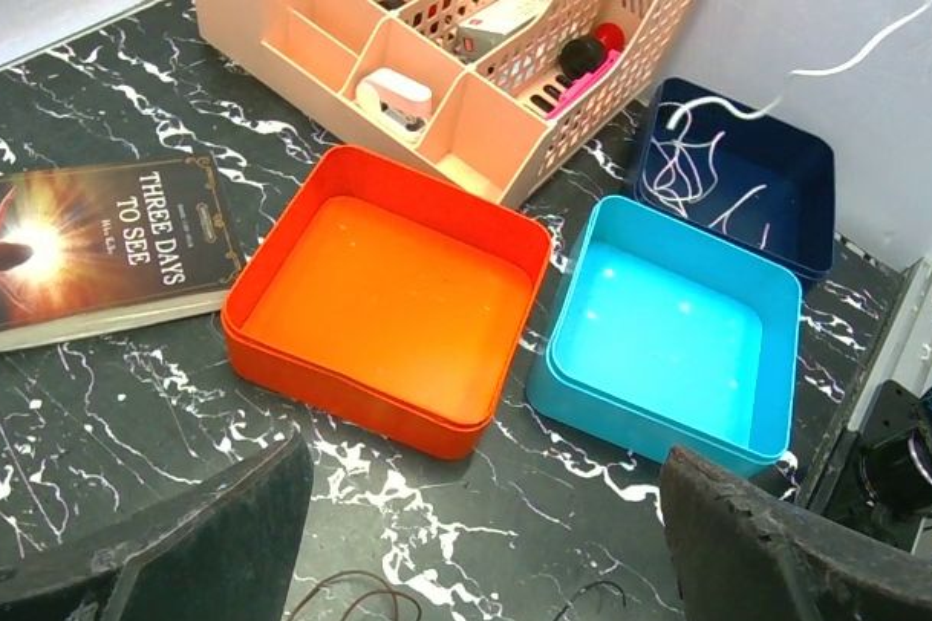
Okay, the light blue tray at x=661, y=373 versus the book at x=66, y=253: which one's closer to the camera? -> the book
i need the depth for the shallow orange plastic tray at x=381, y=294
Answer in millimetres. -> 504 mm
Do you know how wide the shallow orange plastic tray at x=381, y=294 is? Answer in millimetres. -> 194 mm
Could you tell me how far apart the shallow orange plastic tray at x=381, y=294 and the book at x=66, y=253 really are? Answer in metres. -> 0.216 m
